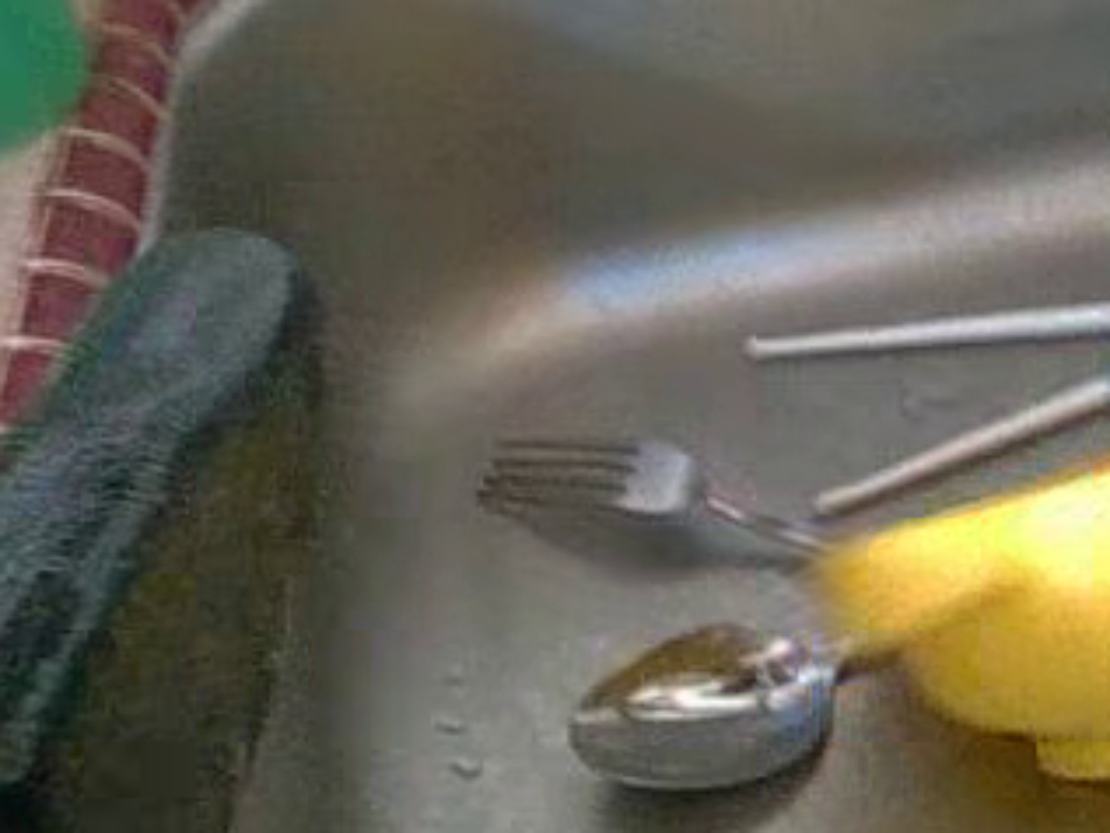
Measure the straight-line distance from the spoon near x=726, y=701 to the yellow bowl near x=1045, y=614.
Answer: 77 millimeters
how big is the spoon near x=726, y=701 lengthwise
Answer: 58 millimeters
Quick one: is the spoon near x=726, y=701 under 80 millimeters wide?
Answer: yep
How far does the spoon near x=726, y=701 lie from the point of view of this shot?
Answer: 316 millimeters
